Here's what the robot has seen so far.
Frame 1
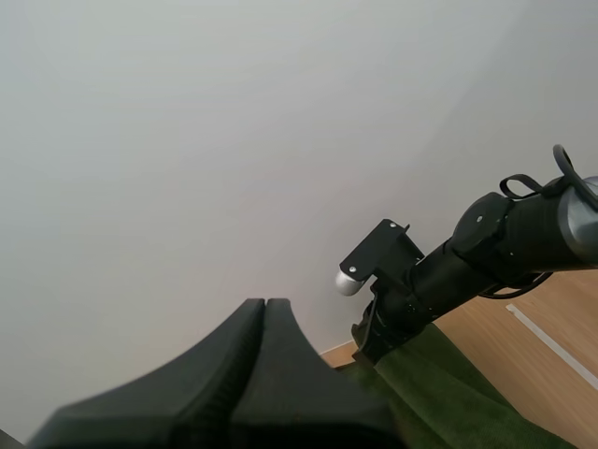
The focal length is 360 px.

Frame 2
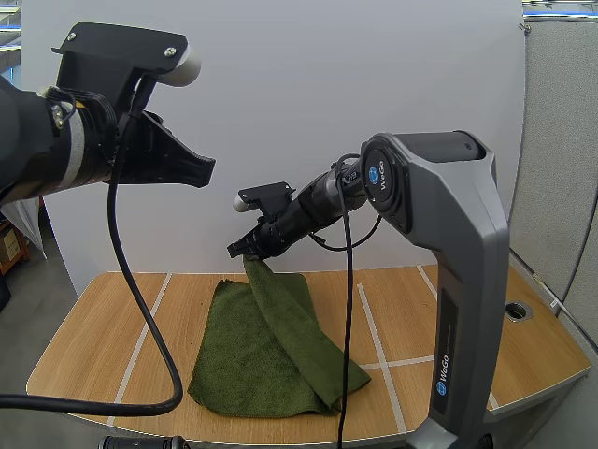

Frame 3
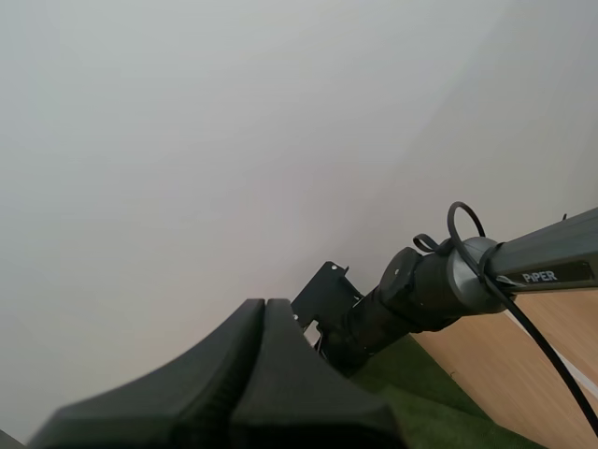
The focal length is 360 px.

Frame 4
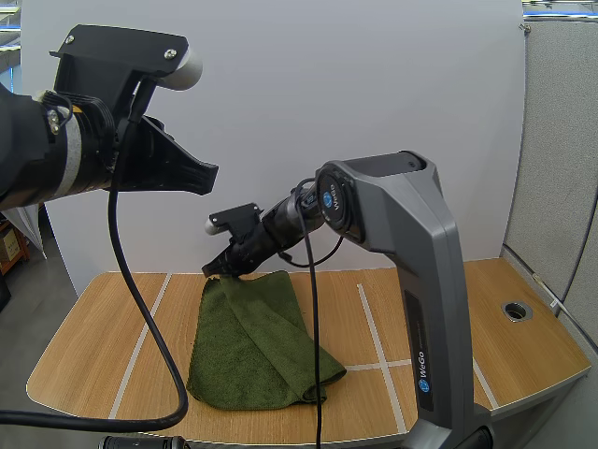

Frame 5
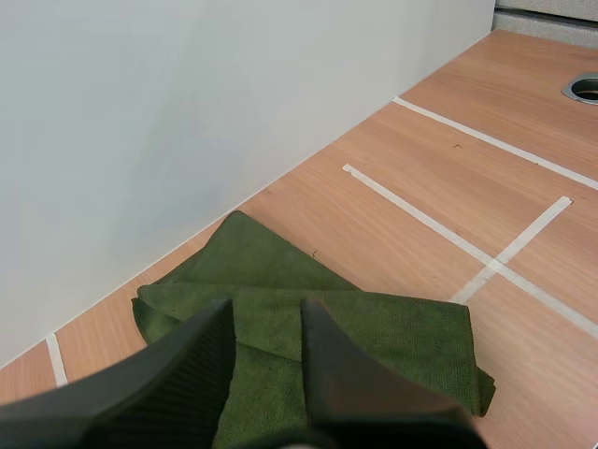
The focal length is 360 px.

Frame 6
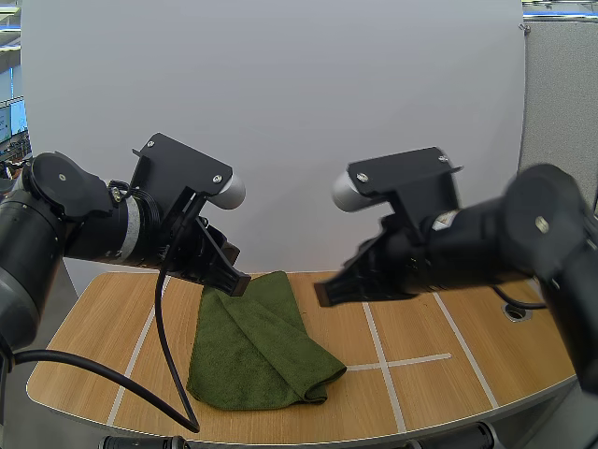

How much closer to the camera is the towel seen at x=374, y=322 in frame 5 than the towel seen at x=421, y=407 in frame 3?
0.100 metres

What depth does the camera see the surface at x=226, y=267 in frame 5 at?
0.450 metres

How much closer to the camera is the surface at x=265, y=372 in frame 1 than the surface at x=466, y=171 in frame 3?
0.457 metres

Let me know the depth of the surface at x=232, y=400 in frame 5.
0.350 metres

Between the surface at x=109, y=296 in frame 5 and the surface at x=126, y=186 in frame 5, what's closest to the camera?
The surface at x=126, y=186 in frame 5

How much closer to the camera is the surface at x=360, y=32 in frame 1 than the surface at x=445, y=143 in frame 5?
0.118 metres

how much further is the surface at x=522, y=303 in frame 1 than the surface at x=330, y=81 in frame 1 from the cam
0.138 metres

